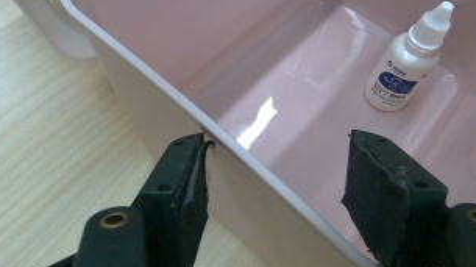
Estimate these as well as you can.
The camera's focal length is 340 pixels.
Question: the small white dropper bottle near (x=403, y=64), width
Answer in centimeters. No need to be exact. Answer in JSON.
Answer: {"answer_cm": 3}

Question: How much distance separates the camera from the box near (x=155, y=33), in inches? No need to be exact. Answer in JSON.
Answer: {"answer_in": 8}

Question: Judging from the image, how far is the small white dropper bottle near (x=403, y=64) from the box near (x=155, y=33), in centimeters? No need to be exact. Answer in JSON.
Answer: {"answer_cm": 15}

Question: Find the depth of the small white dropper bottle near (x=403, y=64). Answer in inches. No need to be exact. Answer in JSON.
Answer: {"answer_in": 8}

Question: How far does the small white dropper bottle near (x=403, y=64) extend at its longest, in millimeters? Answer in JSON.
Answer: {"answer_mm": 80}

